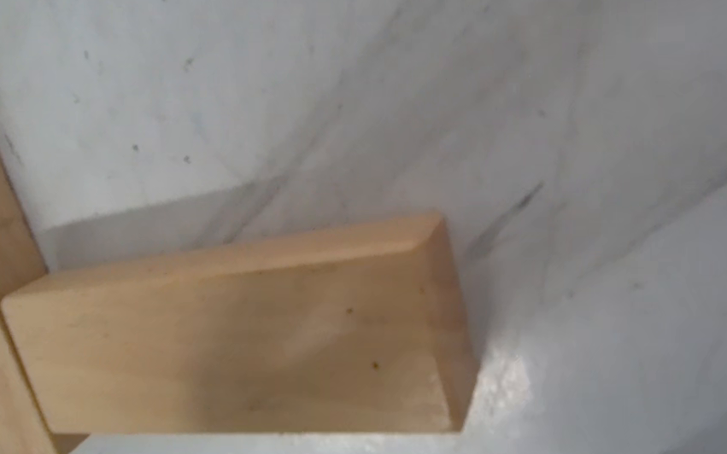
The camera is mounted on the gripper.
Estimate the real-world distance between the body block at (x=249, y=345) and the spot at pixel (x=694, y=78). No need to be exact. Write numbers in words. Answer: seven centimetres
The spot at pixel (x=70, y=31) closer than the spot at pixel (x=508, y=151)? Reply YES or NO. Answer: NO
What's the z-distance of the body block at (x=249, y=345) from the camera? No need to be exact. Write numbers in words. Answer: nine centimetres
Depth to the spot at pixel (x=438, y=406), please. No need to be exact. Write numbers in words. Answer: eight centimetres
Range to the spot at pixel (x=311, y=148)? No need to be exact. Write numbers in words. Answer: ten centimetres
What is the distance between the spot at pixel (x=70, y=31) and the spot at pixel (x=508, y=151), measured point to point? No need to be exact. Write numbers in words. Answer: eight centimetres
